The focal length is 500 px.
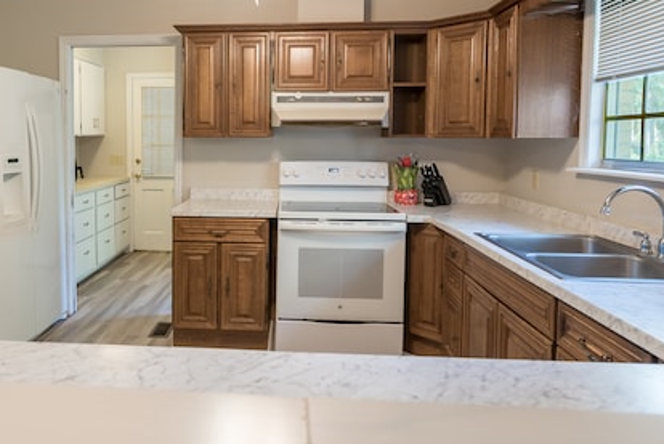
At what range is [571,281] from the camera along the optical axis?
1.64 m

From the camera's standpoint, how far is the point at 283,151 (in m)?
3.67

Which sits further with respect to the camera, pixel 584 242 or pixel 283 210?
pixel 283 210

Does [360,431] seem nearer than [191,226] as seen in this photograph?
Yes

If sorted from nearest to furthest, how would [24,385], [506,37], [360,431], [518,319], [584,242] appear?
[360,431], [24,385], [518,319], [584,242], [506,37]

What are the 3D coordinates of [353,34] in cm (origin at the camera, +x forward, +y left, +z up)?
(323, -14, 123)

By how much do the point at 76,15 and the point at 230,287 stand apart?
2.39m

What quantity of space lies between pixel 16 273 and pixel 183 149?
1346 mm

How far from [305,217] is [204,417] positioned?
2.53 metres

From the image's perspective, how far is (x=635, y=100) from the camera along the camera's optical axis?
2364 mm

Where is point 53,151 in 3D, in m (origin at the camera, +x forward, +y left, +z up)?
(3.48, 1.94, 0.50)

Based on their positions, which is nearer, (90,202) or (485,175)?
(485,175)

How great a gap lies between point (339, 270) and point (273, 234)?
0.53m

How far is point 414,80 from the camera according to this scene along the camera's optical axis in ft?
11.4

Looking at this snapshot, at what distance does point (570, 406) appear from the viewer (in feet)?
2.18

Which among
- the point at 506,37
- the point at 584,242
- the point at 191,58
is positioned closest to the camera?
the point at 584,242

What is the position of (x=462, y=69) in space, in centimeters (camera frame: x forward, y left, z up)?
(307, -81, 95)

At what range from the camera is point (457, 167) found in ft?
11.9

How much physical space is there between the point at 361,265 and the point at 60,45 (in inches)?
110

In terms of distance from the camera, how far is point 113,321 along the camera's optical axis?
375 cm

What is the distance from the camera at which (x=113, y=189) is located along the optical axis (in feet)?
17.3

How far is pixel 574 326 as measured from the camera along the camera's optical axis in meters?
1.56

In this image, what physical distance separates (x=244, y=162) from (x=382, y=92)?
116cm
